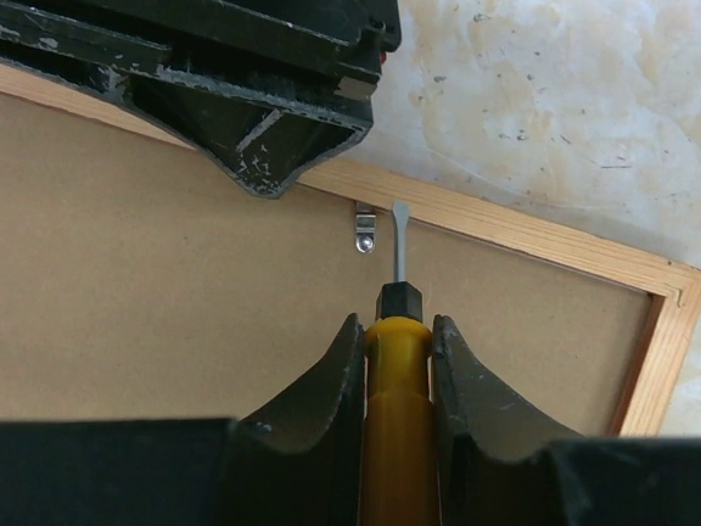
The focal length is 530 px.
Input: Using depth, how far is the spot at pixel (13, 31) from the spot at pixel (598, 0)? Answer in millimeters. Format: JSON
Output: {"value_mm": 200}
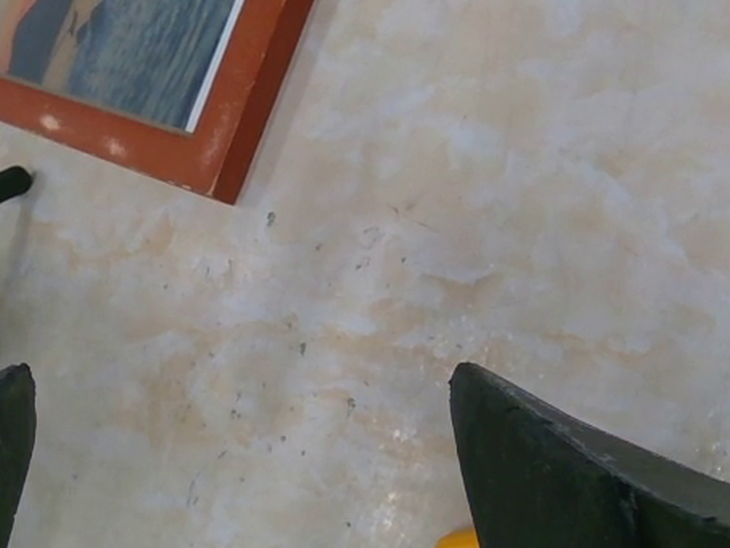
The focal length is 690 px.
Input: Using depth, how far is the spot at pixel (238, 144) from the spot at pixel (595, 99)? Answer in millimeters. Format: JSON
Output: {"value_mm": 135}
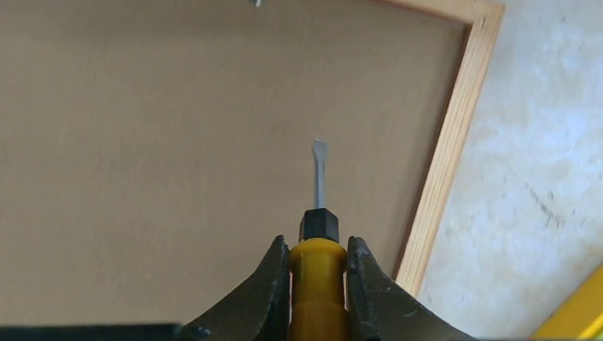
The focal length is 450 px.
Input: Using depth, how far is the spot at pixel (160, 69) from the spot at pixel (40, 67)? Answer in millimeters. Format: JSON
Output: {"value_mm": 69}
